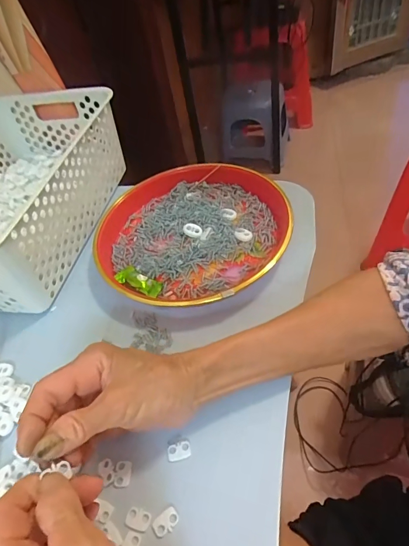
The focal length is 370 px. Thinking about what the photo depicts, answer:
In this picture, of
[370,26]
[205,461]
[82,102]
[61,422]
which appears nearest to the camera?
[61,422]

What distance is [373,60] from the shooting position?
7.722 feet

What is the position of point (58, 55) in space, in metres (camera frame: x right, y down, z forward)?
(-0.614, -0.915, 1.571)

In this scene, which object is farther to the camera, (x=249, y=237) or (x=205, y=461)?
(x=249, y=237)

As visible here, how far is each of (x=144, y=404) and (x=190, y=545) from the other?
0.099m

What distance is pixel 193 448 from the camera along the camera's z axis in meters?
0.288

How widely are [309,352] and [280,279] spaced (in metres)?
0.109

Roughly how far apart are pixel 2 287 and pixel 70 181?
13.8 centimetres

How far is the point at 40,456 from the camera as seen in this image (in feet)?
0.763

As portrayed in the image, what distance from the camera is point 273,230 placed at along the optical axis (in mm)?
426

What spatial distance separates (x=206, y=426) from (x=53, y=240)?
0.251 meters

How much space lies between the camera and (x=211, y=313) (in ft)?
1.213

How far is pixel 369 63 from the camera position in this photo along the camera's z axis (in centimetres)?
235.2

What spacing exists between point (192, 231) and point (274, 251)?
0.098 meters

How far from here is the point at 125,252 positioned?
1.446 ft

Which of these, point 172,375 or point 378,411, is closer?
point 172,375

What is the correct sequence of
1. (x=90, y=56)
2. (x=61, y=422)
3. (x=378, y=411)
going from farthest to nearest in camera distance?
(x=90, y=56), (x=378, y=411), (x=61, y=422)

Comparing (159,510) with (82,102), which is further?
(82,102)

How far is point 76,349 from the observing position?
37.7 centimetres

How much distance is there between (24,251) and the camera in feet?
1.170

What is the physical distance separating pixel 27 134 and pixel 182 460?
1.713 feet

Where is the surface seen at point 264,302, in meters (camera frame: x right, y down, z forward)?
(0.061, 0.030, 0.378)

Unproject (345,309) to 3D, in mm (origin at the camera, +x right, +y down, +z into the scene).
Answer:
(109, 28, 290)
